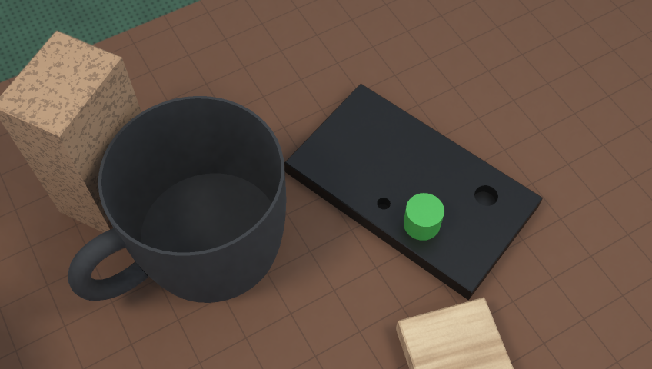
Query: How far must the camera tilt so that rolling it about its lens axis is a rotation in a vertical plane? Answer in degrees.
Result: 60 degrees
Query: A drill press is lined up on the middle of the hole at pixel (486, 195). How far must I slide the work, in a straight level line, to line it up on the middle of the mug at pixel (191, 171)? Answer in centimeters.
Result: 14.5 cm
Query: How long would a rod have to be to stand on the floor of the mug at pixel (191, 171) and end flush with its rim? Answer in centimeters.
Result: 6.2 cm
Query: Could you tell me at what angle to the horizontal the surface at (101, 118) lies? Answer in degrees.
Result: 90 degrees
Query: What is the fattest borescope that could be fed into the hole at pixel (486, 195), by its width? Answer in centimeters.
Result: 1.2 cm
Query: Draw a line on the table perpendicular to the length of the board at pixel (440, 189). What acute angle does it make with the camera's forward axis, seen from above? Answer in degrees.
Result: 39 degrees
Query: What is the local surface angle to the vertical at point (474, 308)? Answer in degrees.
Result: 90 degrees
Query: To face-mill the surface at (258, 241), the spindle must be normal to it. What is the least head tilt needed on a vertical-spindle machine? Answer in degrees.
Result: 89 degrees
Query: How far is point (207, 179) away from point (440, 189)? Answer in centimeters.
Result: 12.4 cm
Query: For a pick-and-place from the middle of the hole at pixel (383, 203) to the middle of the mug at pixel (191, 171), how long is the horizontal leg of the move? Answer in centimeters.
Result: 9.1 cm
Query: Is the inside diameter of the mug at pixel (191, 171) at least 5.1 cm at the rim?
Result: yes
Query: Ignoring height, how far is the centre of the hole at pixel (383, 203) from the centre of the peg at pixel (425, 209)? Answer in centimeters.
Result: 2.2 cm
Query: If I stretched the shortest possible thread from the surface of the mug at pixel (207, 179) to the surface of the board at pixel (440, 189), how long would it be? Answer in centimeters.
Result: 1.8 cm
